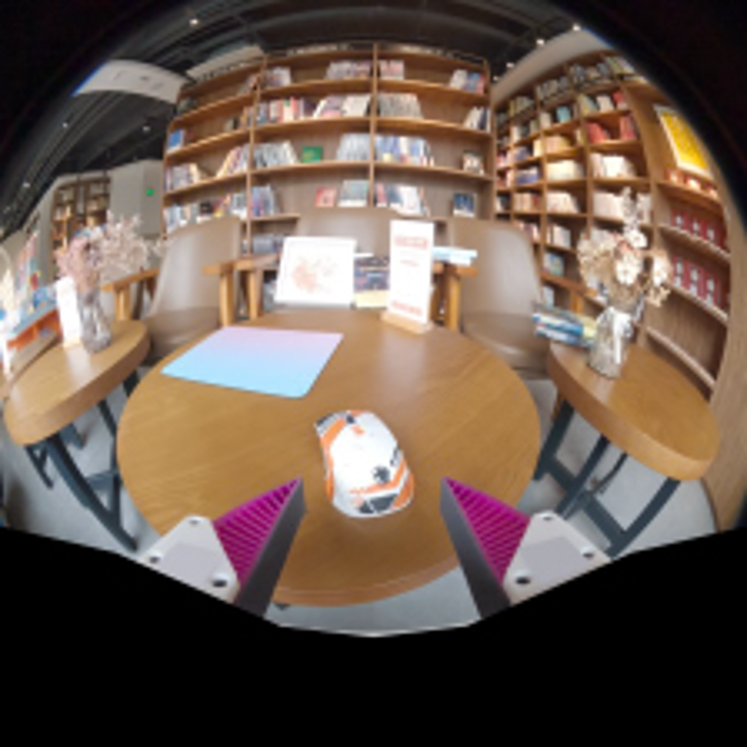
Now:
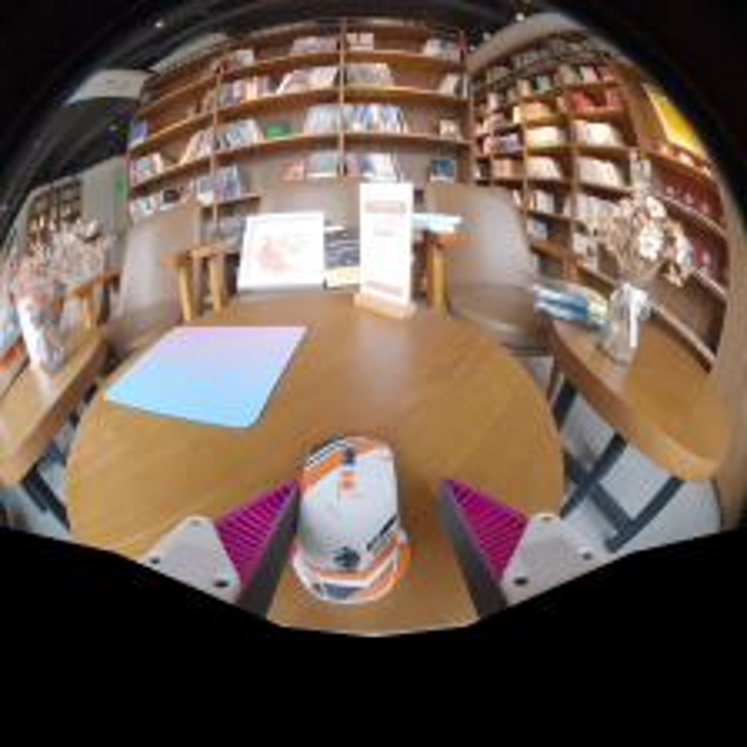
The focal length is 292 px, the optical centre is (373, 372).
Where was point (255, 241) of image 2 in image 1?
[291, 261]
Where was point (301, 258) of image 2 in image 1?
[333, 280]
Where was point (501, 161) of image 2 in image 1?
[522, 195]
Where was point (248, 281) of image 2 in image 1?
[284, 296]
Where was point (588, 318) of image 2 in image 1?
[583, 341]
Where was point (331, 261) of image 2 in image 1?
[360, 285]
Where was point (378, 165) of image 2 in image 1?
[405, 196]
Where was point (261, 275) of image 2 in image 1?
[296, 291]
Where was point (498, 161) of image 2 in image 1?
[519, 195]
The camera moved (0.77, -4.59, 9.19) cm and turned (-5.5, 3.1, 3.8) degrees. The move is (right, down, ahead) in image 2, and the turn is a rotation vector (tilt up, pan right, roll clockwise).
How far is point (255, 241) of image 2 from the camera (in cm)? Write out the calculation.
Same point in image 1: (291, 261)
Lens distortion: too large to triangulate
Depth by eye ≈ 87.9 cm
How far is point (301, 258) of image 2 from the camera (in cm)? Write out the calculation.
Same point in image 1: (333, 280)
Lens distortion: too large to triangulate
Depth by eye ≈ 89.8 cm
